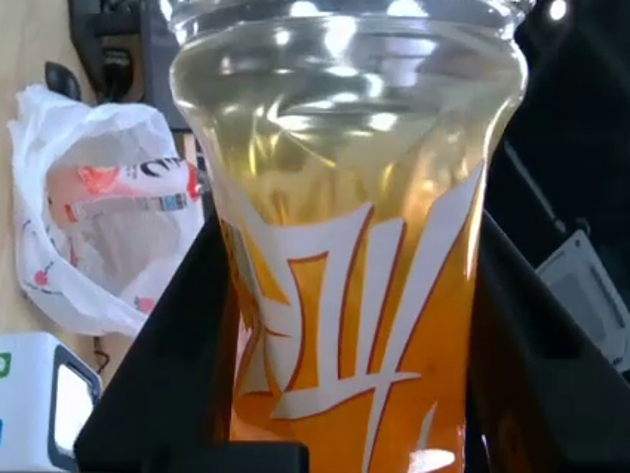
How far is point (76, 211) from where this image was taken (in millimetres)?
584

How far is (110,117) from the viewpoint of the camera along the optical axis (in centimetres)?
57.6

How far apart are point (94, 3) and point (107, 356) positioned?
65.8cm

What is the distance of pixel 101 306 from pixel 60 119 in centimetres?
20.2

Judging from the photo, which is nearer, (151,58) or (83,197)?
(83,197)

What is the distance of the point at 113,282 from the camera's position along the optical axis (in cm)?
69.9

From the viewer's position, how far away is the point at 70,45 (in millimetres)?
827

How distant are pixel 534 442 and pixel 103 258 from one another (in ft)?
2.361

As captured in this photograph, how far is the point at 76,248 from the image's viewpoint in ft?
2.155

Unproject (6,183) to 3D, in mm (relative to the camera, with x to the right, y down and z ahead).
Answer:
(-300, -52, 468)

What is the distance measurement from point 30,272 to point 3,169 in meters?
0.103

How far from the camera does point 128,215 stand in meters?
0.632

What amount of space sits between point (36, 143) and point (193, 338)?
1.599ft

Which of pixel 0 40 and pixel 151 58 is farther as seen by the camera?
pixel 151 58

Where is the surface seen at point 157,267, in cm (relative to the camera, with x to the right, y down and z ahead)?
(-21.8, 4.4, 67.1)

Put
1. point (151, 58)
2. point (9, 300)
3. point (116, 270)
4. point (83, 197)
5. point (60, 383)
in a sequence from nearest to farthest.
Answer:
point (60, 383)
point (9, 300)
point (83, 197)
point (116, 270)
point (151, 58)

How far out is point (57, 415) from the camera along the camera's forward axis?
1.112 ft

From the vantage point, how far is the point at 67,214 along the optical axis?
0.585m

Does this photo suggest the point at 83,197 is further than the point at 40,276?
Yes

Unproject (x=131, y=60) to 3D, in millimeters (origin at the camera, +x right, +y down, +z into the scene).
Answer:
(-363, -347, 950)

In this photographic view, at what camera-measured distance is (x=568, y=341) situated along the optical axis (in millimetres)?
83

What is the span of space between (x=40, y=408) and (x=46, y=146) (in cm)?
28.4

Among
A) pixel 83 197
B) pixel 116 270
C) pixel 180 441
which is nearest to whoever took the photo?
pixel 180 441
